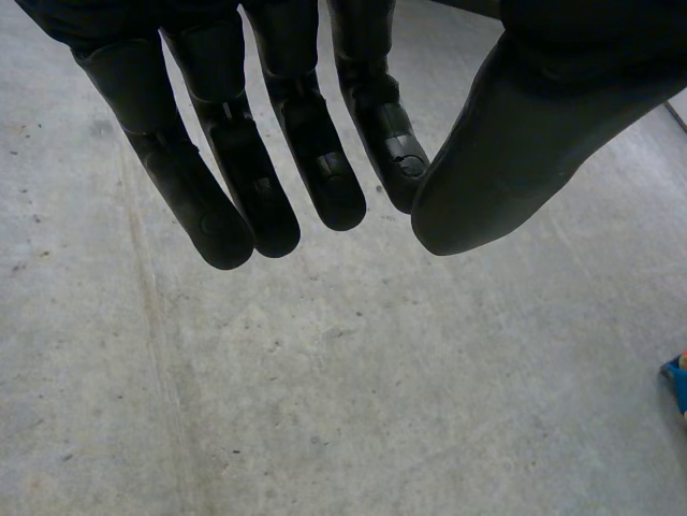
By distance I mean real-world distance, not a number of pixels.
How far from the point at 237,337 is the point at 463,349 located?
48.4cm

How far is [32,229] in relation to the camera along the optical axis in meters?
0.65

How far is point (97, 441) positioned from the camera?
0.57 meters

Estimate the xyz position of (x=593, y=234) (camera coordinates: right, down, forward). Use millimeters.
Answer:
(795, -85, 1339)

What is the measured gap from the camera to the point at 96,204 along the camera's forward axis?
71.5 cm

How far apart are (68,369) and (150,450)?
0.17m

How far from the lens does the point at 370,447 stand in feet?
2.38

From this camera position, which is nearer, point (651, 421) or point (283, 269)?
point (283, 269)

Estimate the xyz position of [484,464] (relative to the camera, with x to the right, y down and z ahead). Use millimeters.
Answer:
(269, 391, 805)

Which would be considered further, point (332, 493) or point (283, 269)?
point (283, 269)

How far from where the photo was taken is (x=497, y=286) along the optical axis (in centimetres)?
104.5

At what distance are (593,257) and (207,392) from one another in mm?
1177

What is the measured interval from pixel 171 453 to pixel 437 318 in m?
0.57

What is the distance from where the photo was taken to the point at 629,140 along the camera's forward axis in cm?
183.5

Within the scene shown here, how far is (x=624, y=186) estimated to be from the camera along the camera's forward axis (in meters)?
1.60

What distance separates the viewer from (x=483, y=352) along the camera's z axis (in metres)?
0.93

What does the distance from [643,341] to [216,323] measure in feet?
3.91

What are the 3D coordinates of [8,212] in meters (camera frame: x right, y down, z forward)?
(-0.524, -0.077, 0.649)

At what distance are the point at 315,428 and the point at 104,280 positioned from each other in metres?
0.42

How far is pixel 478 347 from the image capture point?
931 mm

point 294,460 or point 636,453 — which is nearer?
point 294,460

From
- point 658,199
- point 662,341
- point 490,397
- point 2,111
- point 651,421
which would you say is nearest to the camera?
point 2,111

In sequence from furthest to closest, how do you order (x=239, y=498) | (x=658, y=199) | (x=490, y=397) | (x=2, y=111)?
(x=658, y=199) > (x=490, y=397) > (x=2, y=111) > (x=239, y=498)
